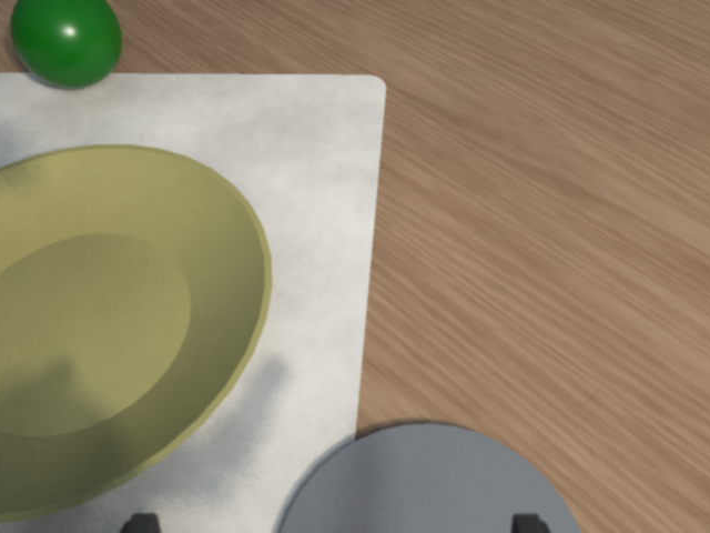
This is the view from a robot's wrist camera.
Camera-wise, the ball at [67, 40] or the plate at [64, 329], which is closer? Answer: The plate
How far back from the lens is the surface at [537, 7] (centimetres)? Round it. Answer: Approx. 41 centimetres
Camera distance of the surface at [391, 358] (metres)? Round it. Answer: Approx. 0.27 metres
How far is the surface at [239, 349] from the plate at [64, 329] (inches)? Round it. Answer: Approx. 3 inches
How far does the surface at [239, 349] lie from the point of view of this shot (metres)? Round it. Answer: Approx. 0.25 metres
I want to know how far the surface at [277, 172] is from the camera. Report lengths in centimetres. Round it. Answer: Approx. 34 centimetres
